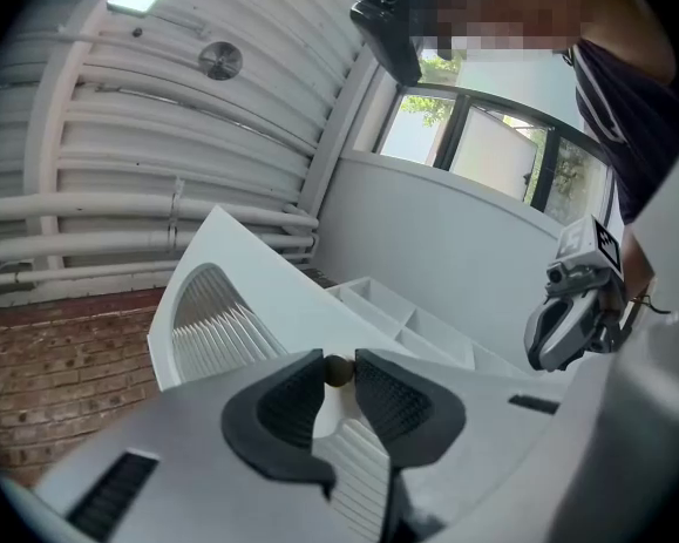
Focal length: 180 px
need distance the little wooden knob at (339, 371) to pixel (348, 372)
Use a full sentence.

The little wooden knob at (339, 371) and pixel (348, 372) sit about 6 mm from each other.

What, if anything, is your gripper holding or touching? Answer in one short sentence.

A small, round, brownish knob is between the tips of the gripper's jaws.

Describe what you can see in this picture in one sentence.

A gripper with dark jaws is in front of white furniture with slatted panels, in a room with a brick wall, white pipes and windows, while a person on the right holds another gripper.

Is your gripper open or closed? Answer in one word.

Closed

